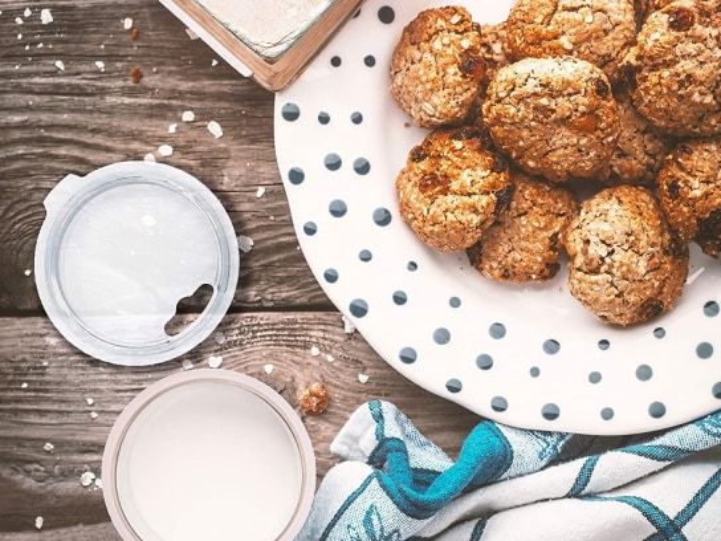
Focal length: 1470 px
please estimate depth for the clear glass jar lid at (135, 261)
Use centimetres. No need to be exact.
69 centimeters
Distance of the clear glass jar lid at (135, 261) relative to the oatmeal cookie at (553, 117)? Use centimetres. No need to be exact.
21 centimeters
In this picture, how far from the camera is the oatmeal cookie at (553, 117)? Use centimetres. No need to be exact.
62 centimeters
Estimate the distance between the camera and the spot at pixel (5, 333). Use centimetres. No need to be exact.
69 centimeters
